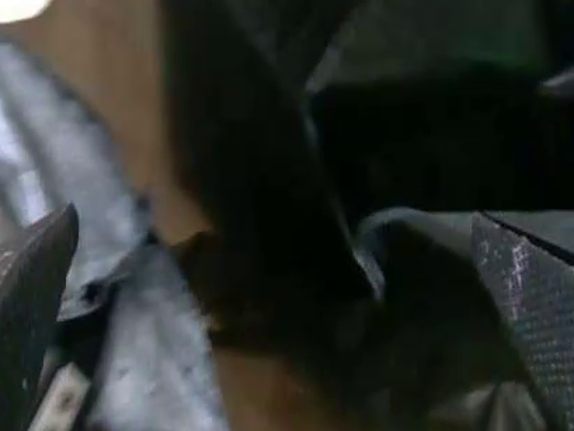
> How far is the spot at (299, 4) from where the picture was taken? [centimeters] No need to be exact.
19
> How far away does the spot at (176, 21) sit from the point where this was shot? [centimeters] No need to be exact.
19
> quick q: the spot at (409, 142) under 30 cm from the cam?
yes
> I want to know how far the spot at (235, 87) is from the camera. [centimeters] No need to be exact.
21
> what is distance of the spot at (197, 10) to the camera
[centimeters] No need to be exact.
19
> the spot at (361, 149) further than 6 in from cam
yes
